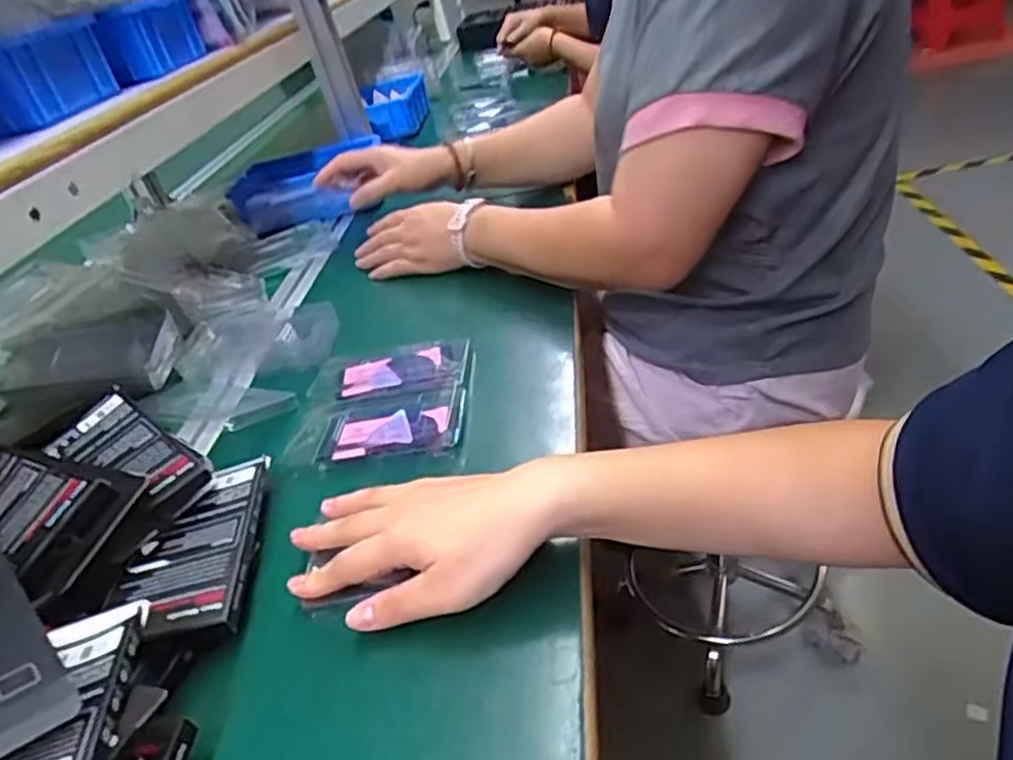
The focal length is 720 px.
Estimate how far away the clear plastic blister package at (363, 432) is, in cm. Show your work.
Edge pixels: (287, 442), (464, 417)
Actual size ≈ 13.5 cm
Apparent size = sqrt((464 - 287)^2 + (442 - 417)^2) = 179 px
Depth = focal length * actual size / apparent size = 720 * 13.5 / 179 = 54.3 cm
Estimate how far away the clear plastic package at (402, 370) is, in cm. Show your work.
Edge pixels: (339, 380), (467, 360)
Actual size ≈ 10.7 cm
Apparent size = sqrt((467 - 339)^2 + (380 - 360)^2) = 130 px
Depth = focal length * actual size / apparent size = 720 * 10.7 / 130 = 59.3 cm
